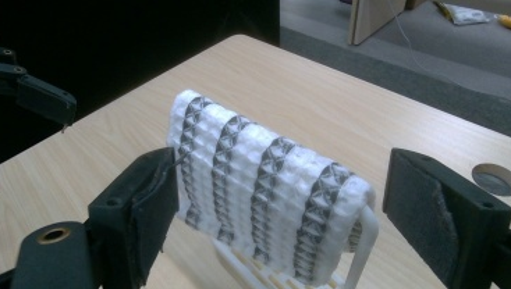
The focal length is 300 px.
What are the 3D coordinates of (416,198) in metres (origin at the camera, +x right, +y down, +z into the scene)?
(0.045, 0.015, 0.085)

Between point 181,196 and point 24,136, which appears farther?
point 24,136

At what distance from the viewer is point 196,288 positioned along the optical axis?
309mm

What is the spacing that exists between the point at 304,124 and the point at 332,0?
2074 mm

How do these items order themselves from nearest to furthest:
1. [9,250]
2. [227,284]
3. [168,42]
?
1. [227,284]
2. [9,250]
3. [168,42]

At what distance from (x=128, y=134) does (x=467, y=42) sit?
1.891 m

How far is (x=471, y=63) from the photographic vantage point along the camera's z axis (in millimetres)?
1537

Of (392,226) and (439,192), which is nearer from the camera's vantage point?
(439,192)

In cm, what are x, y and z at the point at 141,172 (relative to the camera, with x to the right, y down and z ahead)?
(-3.0, 0.7, 7.8)

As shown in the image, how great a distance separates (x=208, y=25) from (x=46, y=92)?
1363 millimetres

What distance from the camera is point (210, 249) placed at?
33.7 cm

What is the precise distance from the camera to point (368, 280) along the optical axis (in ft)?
0.975

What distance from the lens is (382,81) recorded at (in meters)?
1.514

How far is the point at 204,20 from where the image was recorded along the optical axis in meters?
1.433

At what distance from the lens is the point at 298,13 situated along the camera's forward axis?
2.128 m

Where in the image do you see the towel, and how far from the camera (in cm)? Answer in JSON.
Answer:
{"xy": [264, 192], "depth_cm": 17.4}

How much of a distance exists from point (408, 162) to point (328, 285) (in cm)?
23.9

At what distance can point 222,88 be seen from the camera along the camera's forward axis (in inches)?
21.45
